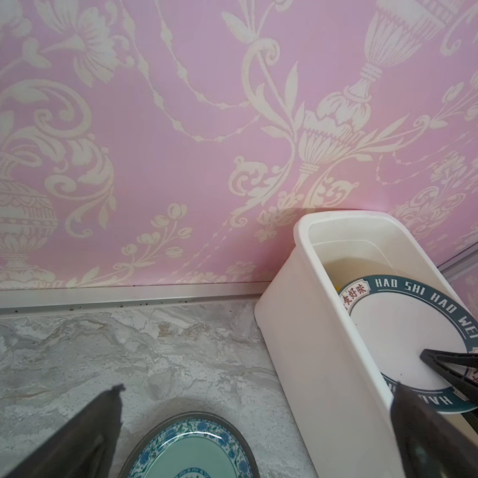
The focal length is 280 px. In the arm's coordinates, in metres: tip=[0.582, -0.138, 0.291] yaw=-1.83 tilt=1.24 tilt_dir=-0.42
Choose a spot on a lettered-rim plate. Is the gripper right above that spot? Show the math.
Lettered-rim plate: pixel (399, 326)
Going straight down, the gripper lands at: (136, 476)
Error right in the image ≈ 0.266 m
Error up in the image ≈ 0.139 m
Image right, in the arm's axes = (cos(yaw), sin(yaw)) = (cos(-1.83), sin(-1.83)) = (-0.256, -0.967)
Image up, in the arm's axes = (-sin(yaw), cos(yaw)) = (0.967, -0.256)
Move = error right * image right + error up * image up = 0.266 * (-0.256, -0.967) + 0.139 * (0.967, -0.256) = (0.066, -0.293) m
Goal = tip + move = (0.582, -0.138) + (0.066, -0.293) = (0.648, -0.431) m
Distance to move = sqrt(0.066^2 + (-0.293)^2) = 0.300 m
Lined up (within 0.02 m)? 0.300 >= 0.02, so no
